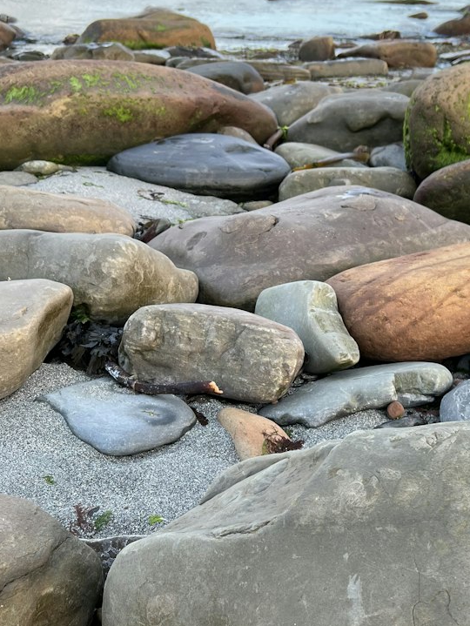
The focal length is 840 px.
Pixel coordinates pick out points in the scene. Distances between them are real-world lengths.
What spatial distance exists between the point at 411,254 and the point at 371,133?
413cm

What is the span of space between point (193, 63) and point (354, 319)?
10822 millimetres

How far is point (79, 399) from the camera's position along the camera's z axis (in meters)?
3.54

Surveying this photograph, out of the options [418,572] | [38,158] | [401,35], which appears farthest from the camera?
[401,35]

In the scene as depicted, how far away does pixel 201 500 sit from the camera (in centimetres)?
284

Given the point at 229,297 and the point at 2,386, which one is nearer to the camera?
the point at 2,386

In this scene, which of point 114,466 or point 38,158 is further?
point 38,158

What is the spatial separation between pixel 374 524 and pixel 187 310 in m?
1.97

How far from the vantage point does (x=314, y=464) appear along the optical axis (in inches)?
83.4

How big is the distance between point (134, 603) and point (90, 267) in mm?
2151

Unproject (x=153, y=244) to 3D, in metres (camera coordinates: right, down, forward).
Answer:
(-0.48, -0.40, 5.08)

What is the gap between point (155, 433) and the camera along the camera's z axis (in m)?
3.32

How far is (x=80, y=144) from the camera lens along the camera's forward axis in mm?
7058

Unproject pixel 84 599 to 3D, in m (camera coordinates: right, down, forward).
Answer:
(-0.42, 0.79, 2.28)

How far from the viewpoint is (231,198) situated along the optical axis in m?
6.57

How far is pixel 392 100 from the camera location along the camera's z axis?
839 centimetres

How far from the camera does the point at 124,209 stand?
5.89 meters

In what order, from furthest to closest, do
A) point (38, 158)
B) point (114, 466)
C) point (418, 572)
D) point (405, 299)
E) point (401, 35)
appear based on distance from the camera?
point (401, 35), point (38, 158), point (405, 299), point (114, 466), point (418, 572)

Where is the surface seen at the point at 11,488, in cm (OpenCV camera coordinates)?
(-80, 63, 302)

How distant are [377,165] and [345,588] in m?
6.15

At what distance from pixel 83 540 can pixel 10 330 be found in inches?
39.8

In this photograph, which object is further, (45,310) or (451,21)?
(451,21)

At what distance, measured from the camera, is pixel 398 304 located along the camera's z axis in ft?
12.9
